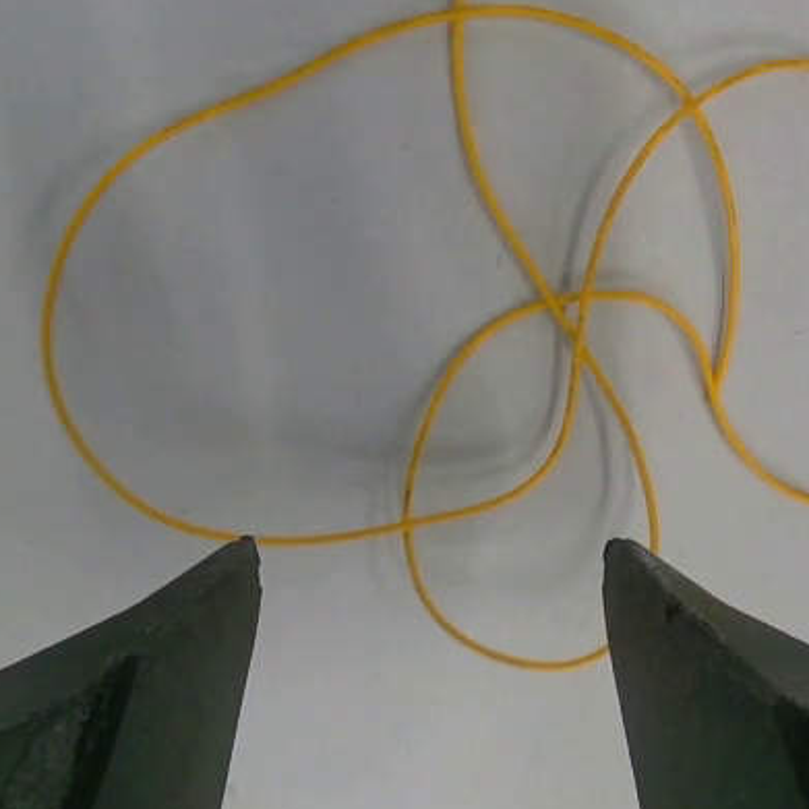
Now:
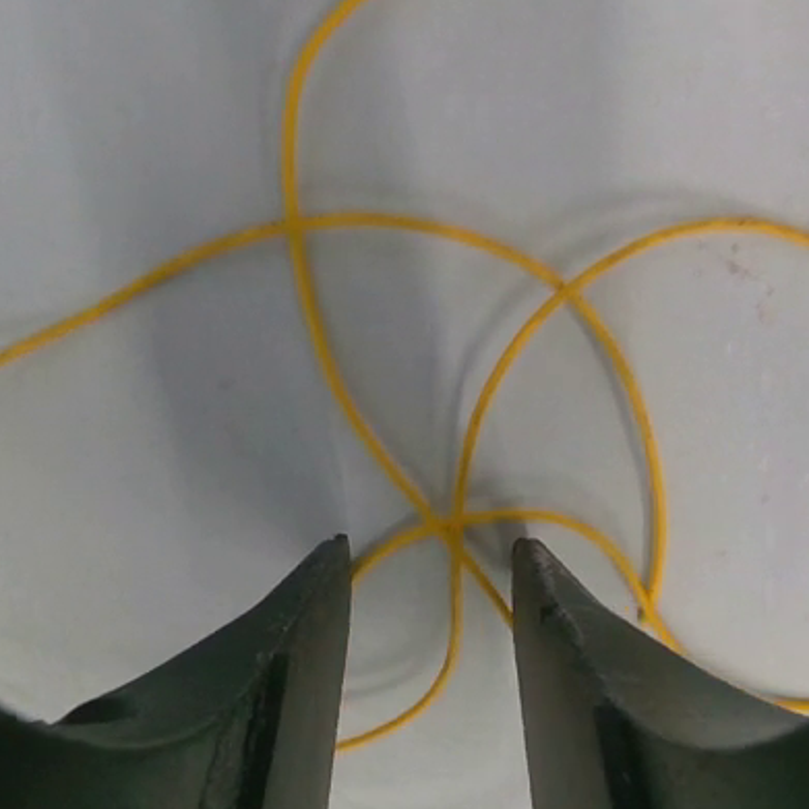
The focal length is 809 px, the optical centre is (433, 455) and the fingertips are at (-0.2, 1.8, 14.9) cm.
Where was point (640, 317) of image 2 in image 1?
[744, 135]
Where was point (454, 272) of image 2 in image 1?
[597, 73]
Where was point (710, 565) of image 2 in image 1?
[766, 365]
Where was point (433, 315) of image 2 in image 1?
[574, 112]
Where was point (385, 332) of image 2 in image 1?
[534, 125]
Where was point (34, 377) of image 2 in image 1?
[223, 138]
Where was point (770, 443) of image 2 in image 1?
out of view
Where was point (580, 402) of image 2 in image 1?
[687, 205]
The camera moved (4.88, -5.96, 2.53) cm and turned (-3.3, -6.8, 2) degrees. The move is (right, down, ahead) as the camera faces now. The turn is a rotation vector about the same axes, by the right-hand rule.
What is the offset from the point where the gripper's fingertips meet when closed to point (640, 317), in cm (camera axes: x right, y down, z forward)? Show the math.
Match in image 1: (744, 135)
Lens distortion: small
Without the rotation = (744, 135) rotated by (3.3, 6.8, -2) degrees = (857, 47)
Shift in y = 47 - 317 = -270 px
Pixels from centre = 47 - 455 = -408 px
Depth = (focal length * move down - pixels from centre * move ahead) / shift = (809 * (-5.96) - (-408) * 2.53) / (-270) = (-4821.64 - (-1032.24)) / (-270) = -3789.4 / (-270) = 14.0 cm
Right of the camera = (x - centre x) * depth / focal length = (640 - 433) * 14.0 / 809 = 3.6 cm
Down from the camera = (y - centre y) * depth / focal length = (317 - 455) * 14.0 / 809 = -2.4 cm
From the fingertips = (right, down, depth) - fingertips = (3.6, -2.4, 14.0) - (-0.2, 1.8, 14.9) = (3.8, -4.2, -0.9) cm
Between the fingers? no
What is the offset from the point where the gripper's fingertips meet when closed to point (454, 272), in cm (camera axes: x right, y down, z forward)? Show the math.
Match in image 1: (597, 73)
Lens distortion: small
Without the rotation = (597, 73) rotated by (3.3, 6.8, -2) degrees = (691, -7)
Shift in y = -7 - 272 = -279 px
Pixels from centre = -7 - 455 = -462 px
Depth = (focal length * move down - pixels from centre * move ahead) / shift = (809 * (-5.96) - (-462) * 2.53) / (-279) = (-4821.64 - (-1168.86)) / (-279) = -3652.78 / (-279) = 13.1 cm
Right of the camera = (x - centre x) * depth / focal length = (454 - 433) * 13.1 / 809 = 0.3 cm
Down from the camera = (y - centre y) * depth / focal length = (272 - 455) * 13.1 / 809 = -3.0 cm
From the fingertips = (right, down, depth) - fingertips = (0.3, -3.0, 13.1) - (-0.2, 1.8, 14.9) = (0.5, -4.8, -1.8) cm
Between the fingers? no
